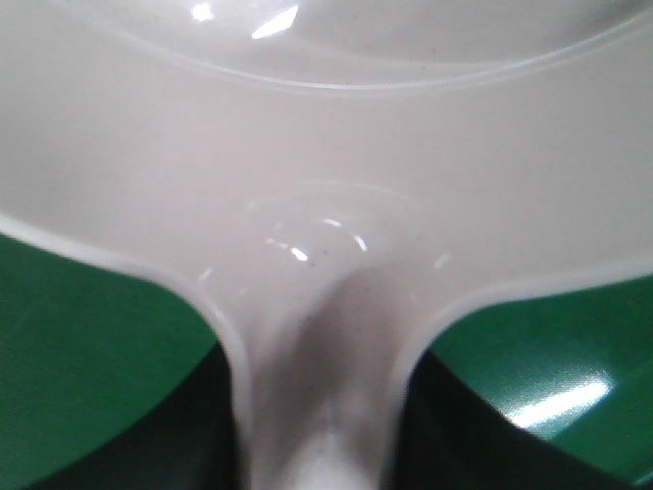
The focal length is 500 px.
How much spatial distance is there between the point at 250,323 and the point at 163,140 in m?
0.046

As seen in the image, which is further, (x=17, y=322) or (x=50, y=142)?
(x=17, y=322)

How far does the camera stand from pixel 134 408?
0.198 meters

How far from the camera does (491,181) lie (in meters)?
0.110

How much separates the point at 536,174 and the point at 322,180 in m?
0.046

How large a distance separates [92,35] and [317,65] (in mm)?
51

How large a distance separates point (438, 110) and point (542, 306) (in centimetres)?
8.1

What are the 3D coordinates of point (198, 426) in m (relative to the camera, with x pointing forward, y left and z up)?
(0.071, 0.016, -0.028)

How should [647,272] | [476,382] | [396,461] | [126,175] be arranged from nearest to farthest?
[396,461] < [126,175] < [647,272] < [476,382]

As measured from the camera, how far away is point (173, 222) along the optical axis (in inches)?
4.37

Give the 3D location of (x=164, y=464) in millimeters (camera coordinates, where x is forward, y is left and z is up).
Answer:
(61, 18, -29)

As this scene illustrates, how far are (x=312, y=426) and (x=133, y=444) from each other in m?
0.036

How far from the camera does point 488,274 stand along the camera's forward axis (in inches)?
4.42

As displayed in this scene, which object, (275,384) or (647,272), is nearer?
(275,384)

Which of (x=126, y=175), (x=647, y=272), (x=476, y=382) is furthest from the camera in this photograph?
(x=476, y=382)

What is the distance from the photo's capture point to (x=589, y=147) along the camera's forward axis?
10.8cm

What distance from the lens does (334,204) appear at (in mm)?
113

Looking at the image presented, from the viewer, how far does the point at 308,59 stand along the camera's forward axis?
11.9 centimetres

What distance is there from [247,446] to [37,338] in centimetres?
13.3

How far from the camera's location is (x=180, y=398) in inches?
3.20

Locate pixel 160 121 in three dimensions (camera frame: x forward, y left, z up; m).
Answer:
(0.116, 0.035, 0.023)

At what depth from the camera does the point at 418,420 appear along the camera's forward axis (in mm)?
75

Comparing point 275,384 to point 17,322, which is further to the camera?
point 17,322
